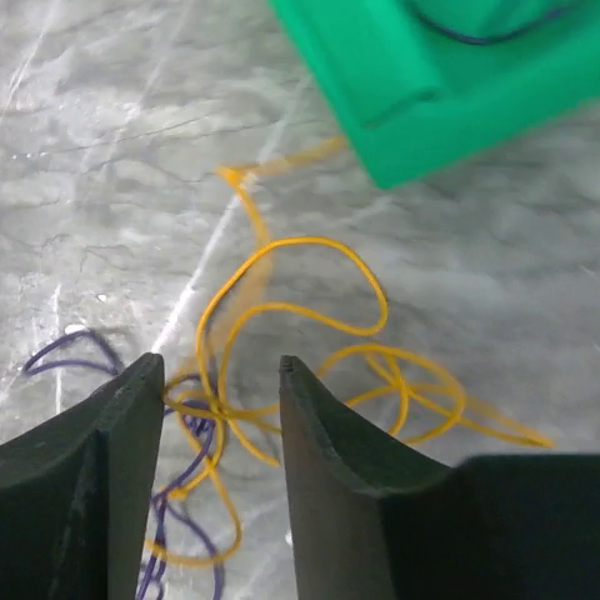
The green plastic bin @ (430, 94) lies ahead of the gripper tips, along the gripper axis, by 0.9 inches.
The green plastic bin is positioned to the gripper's right.
